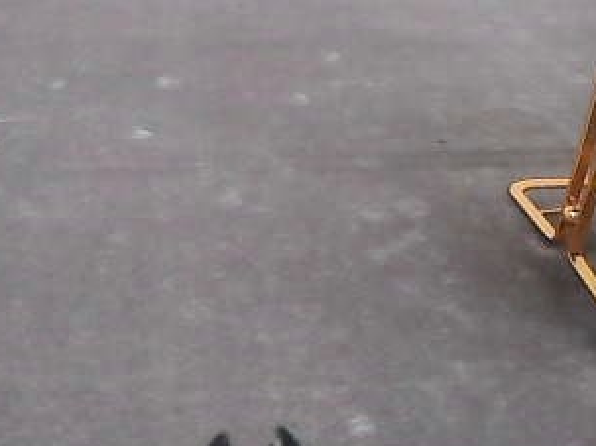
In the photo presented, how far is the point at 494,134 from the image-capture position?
1.619ft

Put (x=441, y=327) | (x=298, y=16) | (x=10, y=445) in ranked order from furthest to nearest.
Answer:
(x=298, y=16)
(x=441, y=327)
(x=10, y=445)

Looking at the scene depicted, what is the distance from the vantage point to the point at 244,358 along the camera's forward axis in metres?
0.32

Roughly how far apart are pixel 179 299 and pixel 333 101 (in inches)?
8.44

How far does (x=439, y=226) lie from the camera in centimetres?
40.7

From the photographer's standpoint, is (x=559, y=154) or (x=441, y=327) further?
(x=559, y=154)

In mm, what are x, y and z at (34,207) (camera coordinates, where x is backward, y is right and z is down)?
(-399, -119, -7)

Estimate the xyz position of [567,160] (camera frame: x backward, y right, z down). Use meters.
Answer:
(-0.471, 0.139, -0.032)

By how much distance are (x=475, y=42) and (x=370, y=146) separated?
0.19 metres

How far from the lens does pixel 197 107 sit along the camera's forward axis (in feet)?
1.65

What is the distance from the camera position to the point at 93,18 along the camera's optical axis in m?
0.62

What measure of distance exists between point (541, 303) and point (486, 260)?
3.3 centimetres

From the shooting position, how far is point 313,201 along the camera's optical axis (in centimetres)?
42.0

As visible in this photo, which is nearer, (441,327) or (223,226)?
(441,327)

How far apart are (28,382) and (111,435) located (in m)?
0.04

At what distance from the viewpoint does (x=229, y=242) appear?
15.13 inches

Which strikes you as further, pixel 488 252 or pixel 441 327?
pixel 488 252

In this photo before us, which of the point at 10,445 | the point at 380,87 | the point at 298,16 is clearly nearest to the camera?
the point at 10,445

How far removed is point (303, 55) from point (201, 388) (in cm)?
32.6

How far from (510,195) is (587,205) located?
6.1cm

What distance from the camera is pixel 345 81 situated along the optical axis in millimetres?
549

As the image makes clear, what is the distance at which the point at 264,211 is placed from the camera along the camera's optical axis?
1.339 feet

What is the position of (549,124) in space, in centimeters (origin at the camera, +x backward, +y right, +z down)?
(-50.8, 14.0, -5.5)
